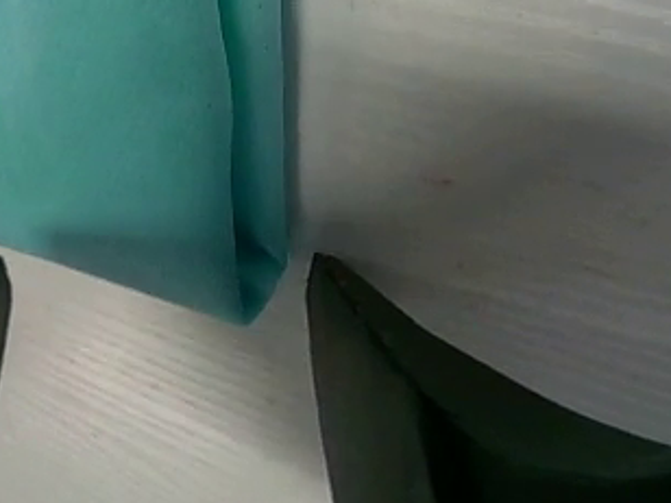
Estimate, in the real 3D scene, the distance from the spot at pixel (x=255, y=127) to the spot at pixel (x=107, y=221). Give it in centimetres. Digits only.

3.2

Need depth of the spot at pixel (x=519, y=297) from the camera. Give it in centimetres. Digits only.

13.4

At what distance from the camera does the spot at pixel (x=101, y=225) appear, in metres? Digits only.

0.146

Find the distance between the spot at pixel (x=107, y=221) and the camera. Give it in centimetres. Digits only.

14.5

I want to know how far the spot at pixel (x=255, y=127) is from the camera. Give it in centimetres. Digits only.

13.4

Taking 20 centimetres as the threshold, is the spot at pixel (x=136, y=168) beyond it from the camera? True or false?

false

